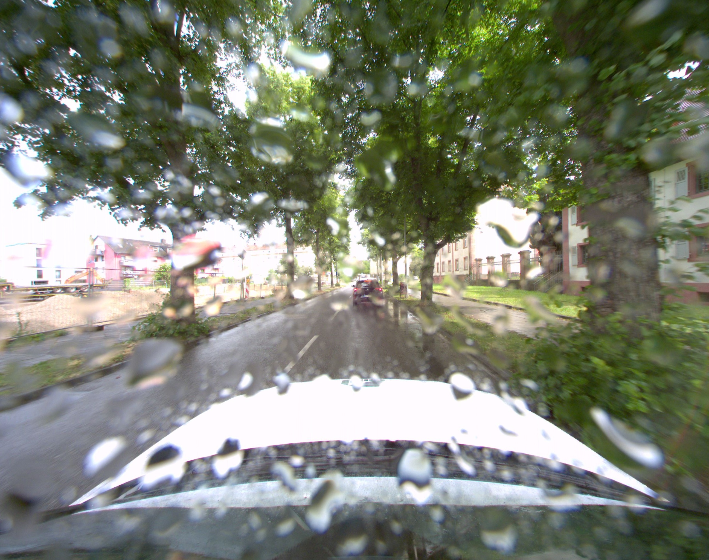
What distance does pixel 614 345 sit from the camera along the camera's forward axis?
2.79m

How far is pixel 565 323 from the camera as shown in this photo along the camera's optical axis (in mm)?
3536

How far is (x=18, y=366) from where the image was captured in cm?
515

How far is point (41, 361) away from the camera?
5397mm

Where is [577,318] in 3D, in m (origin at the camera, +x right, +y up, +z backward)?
(2.60, -0.47, -3.16)

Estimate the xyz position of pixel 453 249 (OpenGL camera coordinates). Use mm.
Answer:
(16071, 4850, -45580)

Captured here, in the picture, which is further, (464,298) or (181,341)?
(464,298)

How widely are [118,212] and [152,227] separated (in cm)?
84

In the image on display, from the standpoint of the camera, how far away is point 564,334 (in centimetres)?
326

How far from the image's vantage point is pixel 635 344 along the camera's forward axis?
271 centimetres

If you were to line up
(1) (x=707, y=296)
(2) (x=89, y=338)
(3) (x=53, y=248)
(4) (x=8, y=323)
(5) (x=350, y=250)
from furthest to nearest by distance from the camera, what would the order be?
(3) (x=53, y=248), (5) (x=350, y=250), (4) (x=8, y=323), (1) (x=707, y=296), (2) (x=89, y=338)

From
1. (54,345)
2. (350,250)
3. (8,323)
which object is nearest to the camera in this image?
(54,345)

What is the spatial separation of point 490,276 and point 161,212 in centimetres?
3274

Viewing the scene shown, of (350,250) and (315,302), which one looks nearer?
(315,302)

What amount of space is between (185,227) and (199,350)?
345 centimetres

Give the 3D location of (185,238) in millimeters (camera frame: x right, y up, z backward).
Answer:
(-5053, 1131, -7702)

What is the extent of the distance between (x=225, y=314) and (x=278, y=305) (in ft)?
11.4

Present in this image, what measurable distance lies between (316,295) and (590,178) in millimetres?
25943

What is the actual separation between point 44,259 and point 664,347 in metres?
113

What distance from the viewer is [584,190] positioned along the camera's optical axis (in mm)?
3191

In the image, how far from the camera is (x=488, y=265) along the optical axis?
107 feet

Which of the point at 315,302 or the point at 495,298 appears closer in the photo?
the point at 495,298

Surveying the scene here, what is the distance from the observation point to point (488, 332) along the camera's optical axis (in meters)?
6.88
